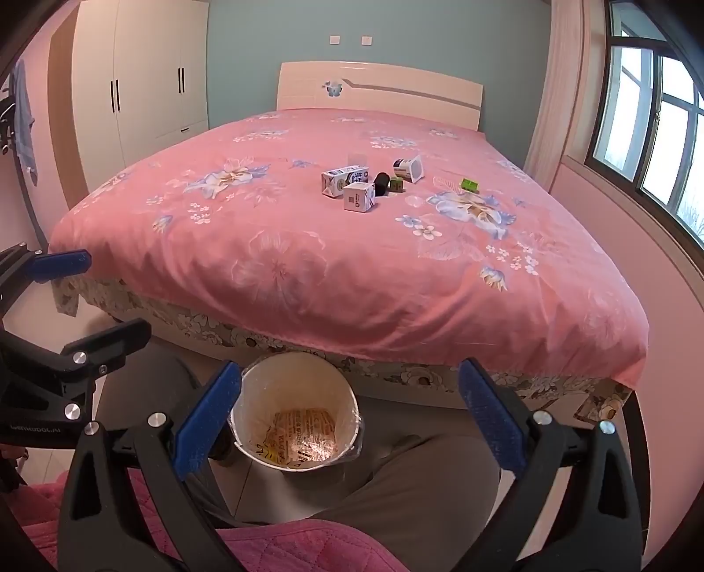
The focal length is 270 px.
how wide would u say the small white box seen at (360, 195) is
About 6.0 cm, judging by the image.

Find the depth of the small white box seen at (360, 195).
About 46.9 cm from the camera.

